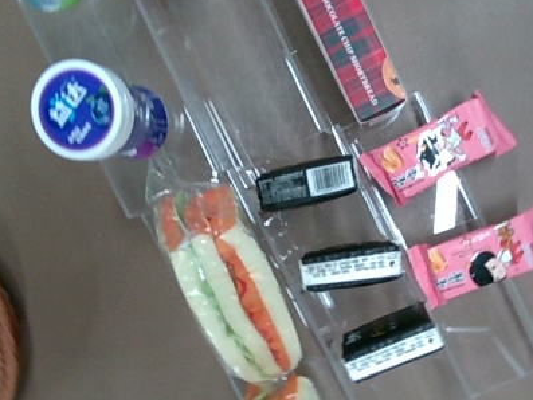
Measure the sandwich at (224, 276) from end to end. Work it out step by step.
Actual size ≈ 14.2 cm
Edge pixels: (184, 195), (275, 377)
Size in pixels = √((275 - 184)² + (377 - 195)²) = 203 px
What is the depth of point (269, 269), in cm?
30.1
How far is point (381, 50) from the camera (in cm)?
38.4
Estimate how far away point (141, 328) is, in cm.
54.5
